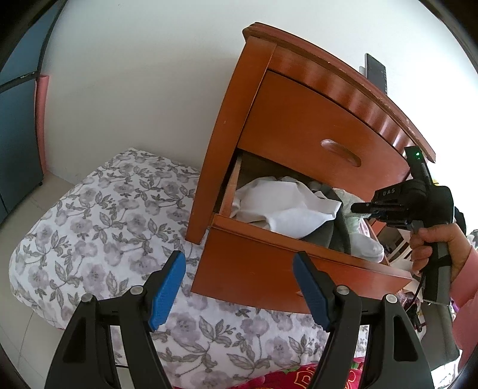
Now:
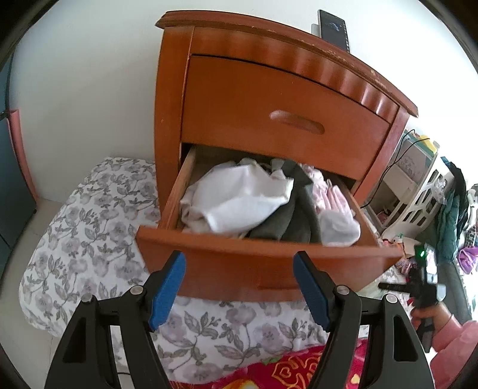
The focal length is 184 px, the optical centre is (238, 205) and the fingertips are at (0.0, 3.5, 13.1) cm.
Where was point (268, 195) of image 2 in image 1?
[320, 211]
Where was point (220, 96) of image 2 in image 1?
[283, 114]
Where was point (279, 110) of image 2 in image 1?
[329, 139]
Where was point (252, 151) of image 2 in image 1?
[298, 170]
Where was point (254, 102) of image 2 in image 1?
[311, 128]
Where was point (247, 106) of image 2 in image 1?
[304, 129]
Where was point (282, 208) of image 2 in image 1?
[324, 224]
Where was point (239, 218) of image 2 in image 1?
[296, 226]
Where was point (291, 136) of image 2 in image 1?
[333, 164]
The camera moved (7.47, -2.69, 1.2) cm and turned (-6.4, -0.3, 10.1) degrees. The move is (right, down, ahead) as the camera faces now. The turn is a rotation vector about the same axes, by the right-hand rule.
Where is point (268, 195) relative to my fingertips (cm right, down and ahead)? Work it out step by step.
Match in image 1: (320, 211)
Lens distortion: too large to triangulate
Depth by eye ≈ 22.2 cm
Right of the camera = (x − centre x) × depth ÷ focal length = (268 − 238) × 22.2 ÷ 184 = 3.6 cm
Down from the camera = (y − centre y) × depth ÷ focal length = (195 − 205) × 22.2 ÷ 184 = -1.2 cm
From the fingertips = (right, down, depth) − fingertips = (3.6, -1.2, 22.2) − (0.0, 3.5, 13.1) = (3.6, -4.7, 9.1) cm
Would the fingertips close on that exact spot? no
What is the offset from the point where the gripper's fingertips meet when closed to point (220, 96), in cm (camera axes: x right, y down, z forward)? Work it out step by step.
Match in image 1: (283, 114)
Lens distortion: too large to triangulate
Depth by eye ≈ 23.9 cm
Right of the camera ≈ -2.7 cm
Down from the camera ≈ -16.3 cm
From the fingertips = (right, down, depth) − fingertips = (-2.7, -16.3, 23.9) − (0.0, 3.5, 13.1) = (-2.7, -19.8, 10.8) cm
Would the fingertips close on that exact spot? no
